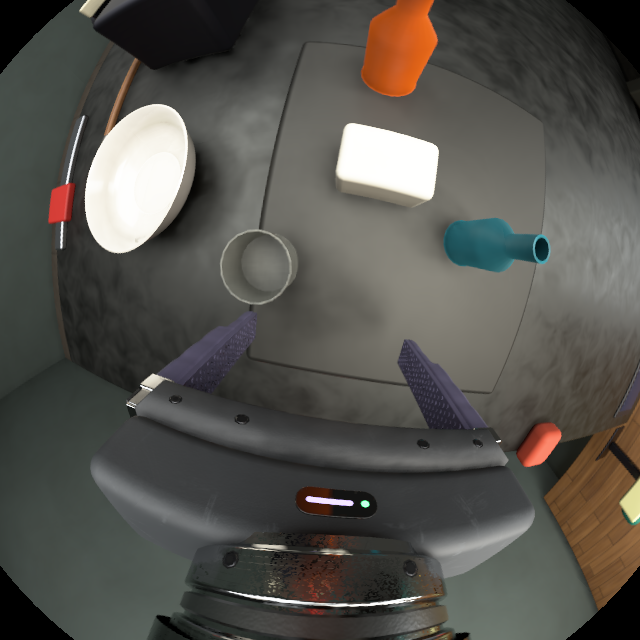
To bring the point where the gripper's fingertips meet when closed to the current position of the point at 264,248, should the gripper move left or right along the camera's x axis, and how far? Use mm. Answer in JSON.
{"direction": "left", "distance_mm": 70}

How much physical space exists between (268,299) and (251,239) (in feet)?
0.248

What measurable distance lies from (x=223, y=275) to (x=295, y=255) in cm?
7.9

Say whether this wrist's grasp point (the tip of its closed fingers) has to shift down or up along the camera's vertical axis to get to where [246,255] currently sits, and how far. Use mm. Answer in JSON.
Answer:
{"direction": "up", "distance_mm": 90}

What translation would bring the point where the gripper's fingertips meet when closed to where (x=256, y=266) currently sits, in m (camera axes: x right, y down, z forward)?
(-0.080, -0.077, 0.058)

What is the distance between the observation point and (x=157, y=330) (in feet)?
1.084

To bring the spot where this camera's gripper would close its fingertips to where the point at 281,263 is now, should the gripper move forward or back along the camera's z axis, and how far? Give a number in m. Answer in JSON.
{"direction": "forward", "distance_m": 0.056}

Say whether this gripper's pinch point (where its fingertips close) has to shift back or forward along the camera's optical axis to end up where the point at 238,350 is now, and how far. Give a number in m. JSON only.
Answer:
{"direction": "back", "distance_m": 0.041}

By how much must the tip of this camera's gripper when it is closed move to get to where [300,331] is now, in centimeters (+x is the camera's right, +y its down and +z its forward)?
(-3.1, -0.3, 8.1)

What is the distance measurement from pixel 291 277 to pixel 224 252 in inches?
2.78

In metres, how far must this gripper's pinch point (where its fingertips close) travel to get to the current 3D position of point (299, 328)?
0.086

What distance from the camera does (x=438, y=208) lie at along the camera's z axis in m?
0.234

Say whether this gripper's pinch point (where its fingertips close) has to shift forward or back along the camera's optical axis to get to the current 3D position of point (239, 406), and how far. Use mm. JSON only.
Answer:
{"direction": "back", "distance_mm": 135}

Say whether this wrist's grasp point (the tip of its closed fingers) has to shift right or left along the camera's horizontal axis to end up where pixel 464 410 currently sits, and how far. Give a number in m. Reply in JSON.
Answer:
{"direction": "right", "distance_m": 0.067}

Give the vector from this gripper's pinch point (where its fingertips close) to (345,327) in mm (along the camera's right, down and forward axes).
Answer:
(22, -8, 76)

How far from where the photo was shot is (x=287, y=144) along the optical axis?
22.2 cm

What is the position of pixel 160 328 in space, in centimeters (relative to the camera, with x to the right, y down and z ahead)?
(-25.3, 1.4, 32.9)

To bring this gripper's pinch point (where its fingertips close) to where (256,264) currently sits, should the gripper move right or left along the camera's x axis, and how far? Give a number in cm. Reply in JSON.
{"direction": "left", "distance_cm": 8.0}

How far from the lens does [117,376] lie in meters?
0.372

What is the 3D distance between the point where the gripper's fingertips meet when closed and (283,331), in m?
0.097
